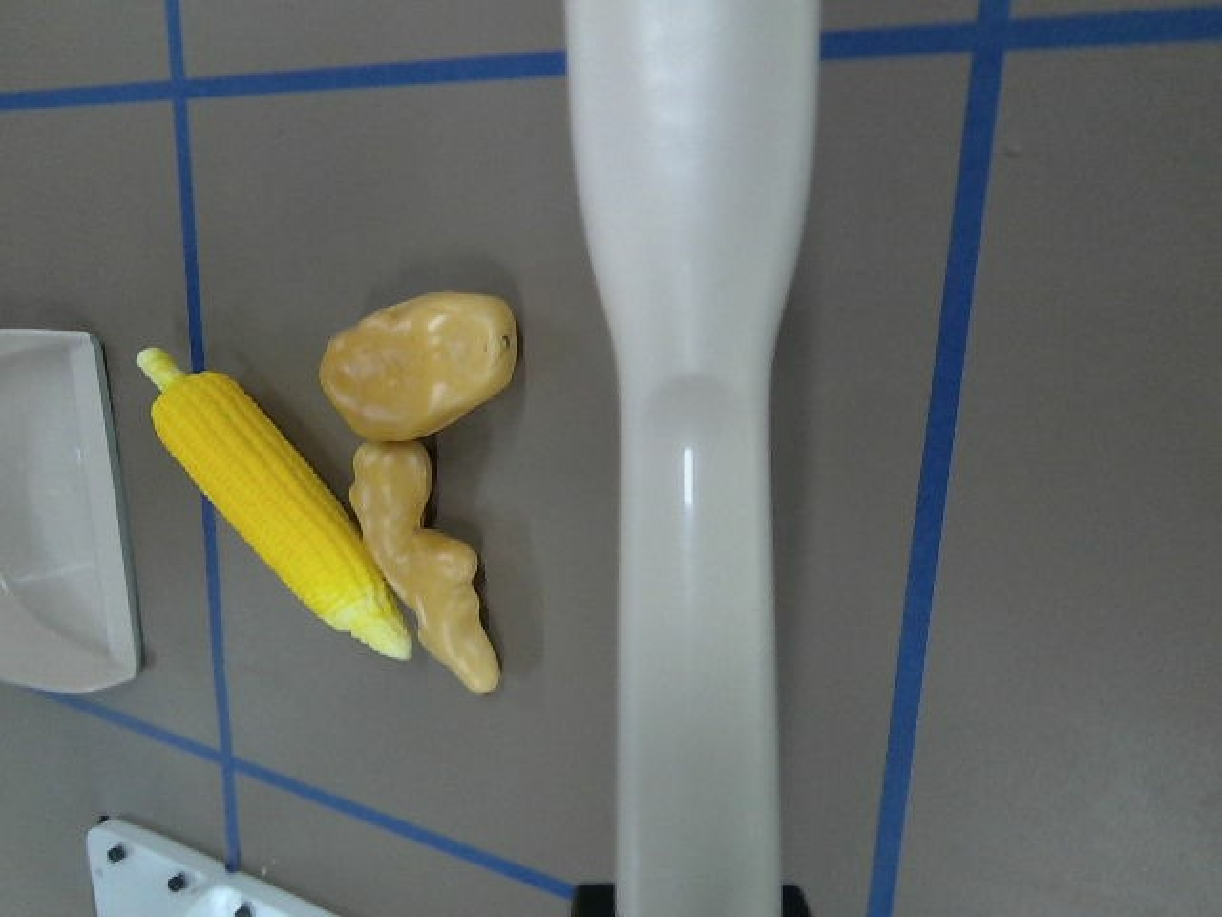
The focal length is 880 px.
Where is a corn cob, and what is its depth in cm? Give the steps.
Pixel: (239, 459)
Opposite edges: (144, 350), (408, 655)
Size in the image = √((408 − 144)² + (655 − 350)²) = 403 px
Real size ≈ 21.5 cm
Distance from the camera = focal length × real size / size in the image = 880 × 21.5 / 403 = 46.9 cm
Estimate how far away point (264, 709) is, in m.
0.529
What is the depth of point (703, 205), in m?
0.150
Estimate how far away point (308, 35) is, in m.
0.418
